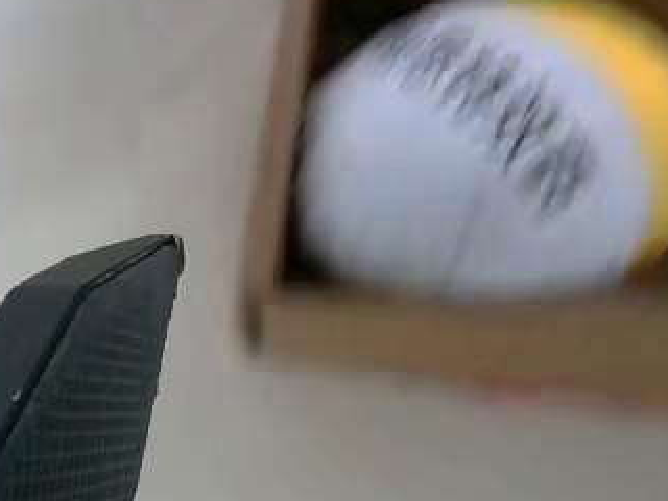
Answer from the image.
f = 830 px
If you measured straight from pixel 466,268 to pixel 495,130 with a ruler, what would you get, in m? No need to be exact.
0.03
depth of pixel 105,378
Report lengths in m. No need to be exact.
0.08
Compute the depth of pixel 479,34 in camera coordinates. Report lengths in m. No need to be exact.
0.16
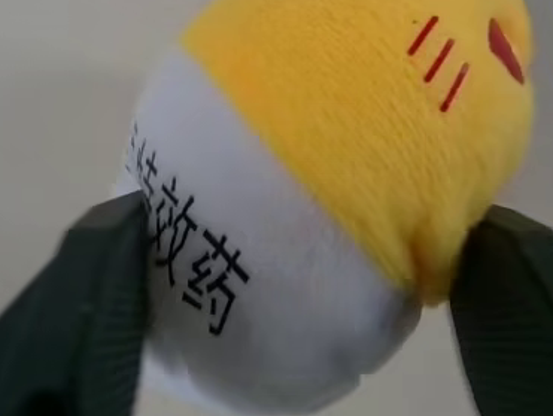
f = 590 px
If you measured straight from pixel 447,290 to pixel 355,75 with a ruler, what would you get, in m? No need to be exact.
0.03
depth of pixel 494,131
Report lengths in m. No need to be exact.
0.08
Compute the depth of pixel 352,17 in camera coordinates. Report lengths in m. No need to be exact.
0.08
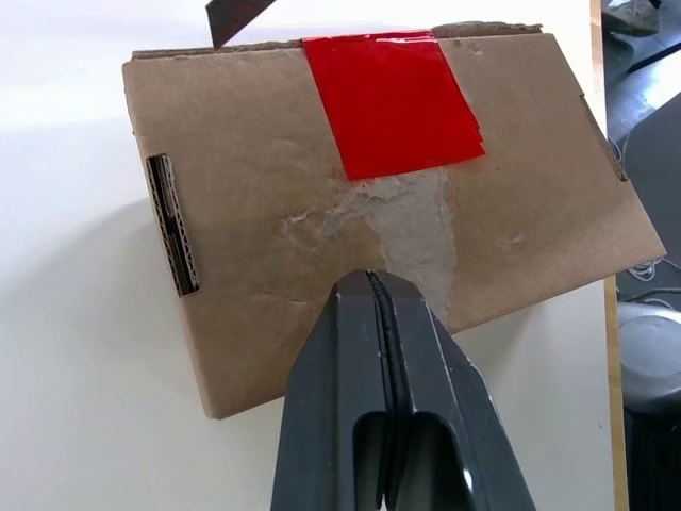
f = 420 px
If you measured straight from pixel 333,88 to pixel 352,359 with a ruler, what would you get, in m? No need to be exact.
0.08
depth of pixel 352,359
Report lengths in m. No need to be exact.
0.06
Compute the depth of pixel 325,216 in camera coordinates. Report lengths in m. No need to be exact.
0.10
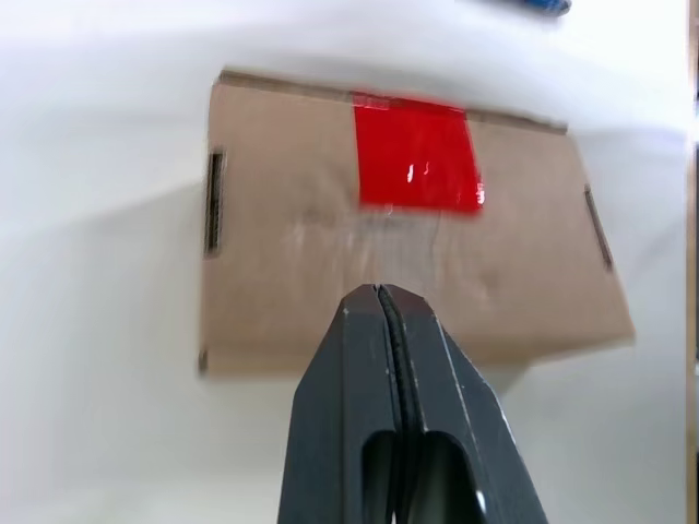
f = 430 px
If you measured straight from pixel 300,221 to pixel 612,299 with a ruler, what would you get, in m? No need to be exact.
0.10
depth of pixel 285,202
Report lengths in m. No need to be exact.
0.11
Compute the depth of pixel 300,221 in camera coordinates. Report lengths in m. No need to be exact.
0.11
